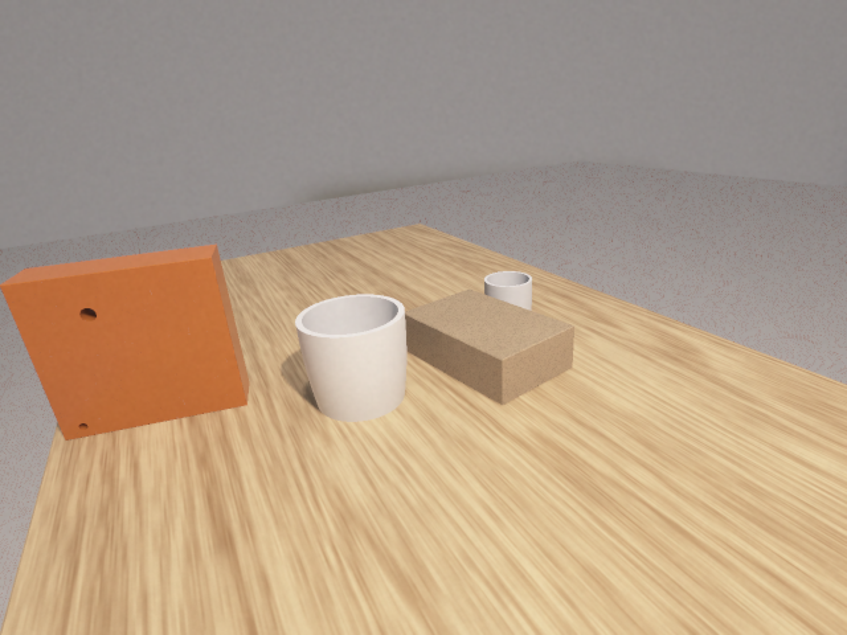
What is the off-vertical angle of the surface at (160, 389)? 0 degrees.
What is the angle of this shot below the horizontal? 23 degrees.
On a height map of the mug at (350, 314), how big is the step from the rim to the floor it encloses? 7 cm.
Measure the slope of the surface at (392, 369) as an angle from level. 85 degrees.
